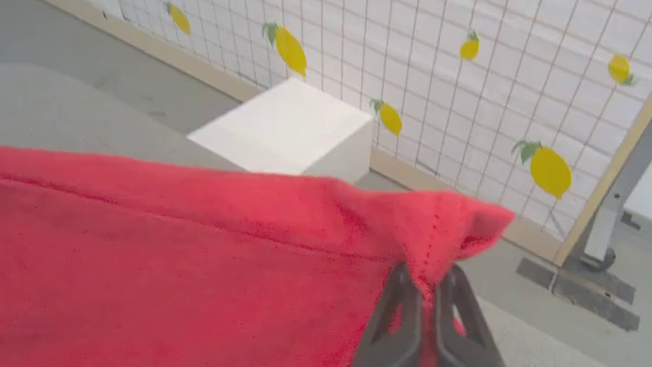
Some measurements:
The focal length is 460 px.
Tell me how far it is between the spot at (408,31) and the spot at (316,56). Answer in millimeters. ~240 mm
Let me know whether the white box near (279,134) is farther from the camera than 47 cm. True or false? true
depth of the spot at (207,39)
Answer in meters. Estimated at 1.21 m.
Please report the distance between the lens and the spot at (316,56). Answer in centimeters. The depth is 101 cm.
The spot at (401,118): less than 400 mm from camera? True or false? false
